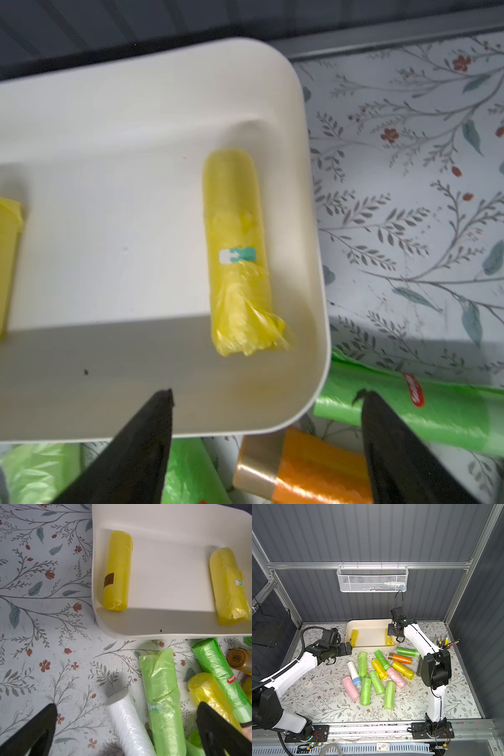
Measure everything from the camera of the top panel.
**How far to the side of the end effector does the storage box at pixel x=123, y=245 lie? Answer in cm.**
Looks like 14.3 cm to the left.

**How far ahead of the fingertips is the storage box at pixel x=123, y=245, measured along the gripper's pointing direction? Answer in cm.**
18.3 cm in the pointing direction.

